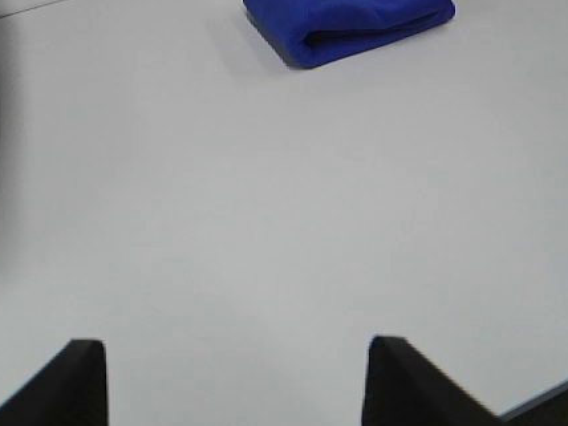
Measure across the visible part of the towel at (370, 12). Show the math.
Real span: about 18.0 cm
Edges: (255, 20), (454, 7)
Span in the image = sqrt((454 - 255)^2 + (20 - 7)^2) = 199 px
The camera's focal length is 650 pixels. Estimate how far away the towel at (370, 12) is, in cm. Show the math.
Distance = focal length * real span / span in the image = 650 * 18.0 / 199 = 58.8 cm
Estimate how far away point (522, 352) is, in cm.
39.3
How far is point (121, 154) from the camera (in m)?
0.530
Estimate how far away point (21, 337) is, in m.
0.422
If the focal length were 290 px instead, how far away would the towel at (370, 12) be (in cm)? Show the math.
Distance = focal length * real span / span in the image = 290 * 18.0 / 199 = 26.2 cm
